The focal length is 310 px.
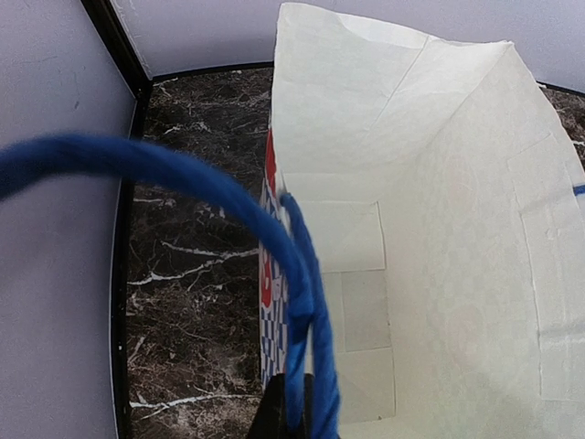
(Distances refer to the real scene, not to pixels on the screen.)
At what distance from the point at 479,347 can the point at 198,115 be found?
465 mm

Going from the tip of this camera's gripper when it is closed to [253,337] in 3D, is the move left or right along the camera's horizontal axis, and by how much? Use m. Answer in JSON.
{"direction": "left", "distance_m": 0.039}

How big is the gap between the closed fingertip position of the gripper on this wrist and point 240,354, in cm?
27.9

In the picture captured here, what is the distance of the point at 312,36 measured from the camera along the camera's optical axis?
0.140 m

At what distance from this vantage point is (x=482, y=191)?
0.614ft

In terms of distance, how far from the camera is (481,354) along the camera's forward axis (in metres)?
0.176

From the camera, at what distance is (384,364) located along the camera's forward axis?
0.321m

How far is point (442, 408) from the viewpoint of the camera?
0.685 feet

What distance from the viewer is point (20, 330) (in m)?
0.221

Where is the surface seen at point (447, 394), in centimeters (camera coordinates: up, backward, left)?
(-14.4, -20.8, -13.5)

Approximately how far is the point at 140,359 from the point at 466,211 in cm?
39.1

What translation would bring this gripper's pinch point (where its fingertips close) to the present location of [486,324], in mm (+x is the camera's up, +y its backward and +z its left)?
(-17, -84, -136)

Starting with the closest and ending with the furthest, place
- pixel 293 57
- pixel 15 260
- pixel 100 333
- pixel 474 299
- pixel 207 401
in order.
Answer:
pixel 293 57
pixel 474 299
pixel 15 260
pixel 207 401
pixel 100 333

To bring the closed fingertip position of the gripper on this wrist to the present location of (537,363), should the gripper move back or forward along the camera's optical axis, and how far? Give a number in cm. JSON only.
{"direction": "forward", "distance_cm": 3.0}

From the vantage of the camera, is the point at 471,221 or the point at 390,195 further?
the point at 390,195

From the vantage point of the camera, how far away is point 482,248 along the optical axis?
0.189 meters

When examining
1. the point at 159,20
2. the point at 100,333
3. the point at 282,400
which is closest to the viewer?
the point at 282,400

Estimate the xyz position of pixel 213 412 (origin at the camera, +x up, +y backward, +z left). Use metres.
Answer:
(-0.230, -0.321, 0.085)

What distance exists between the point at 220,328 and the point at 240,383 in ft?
0.233

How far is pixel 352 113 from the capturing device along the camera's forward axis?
207 millimetres

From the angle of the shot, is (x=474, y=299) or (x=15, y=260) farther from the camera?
(x=15, y=260)

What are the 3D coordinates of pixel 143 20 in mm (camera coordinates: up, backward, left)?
(321, -399, 226)

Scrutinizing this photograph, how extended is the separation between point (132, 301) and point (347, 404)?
0.967 ft

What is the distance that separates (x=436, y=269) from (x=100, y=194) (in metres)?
0.443

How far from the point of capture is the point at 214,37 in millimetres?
453

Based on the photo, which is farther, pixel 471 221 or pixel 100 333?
pixel 100 333

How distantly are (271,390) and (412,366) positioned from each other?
25.7 centimetres
